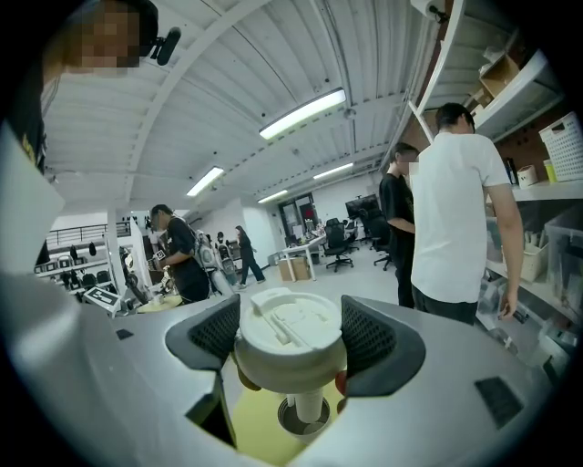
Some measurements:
Input: distance from camera to the surface at (365, 270)? I need it in meters. Just the number.
Output: 2.47
Input: Estimate the camera's range to the surface at (378, 141). I need it in meters. Just the number.
Output: 3.03
Input: whats closer to the camera the surface at (303, 269) or the surface at (215, 225)
Output: surface at (303, 269)
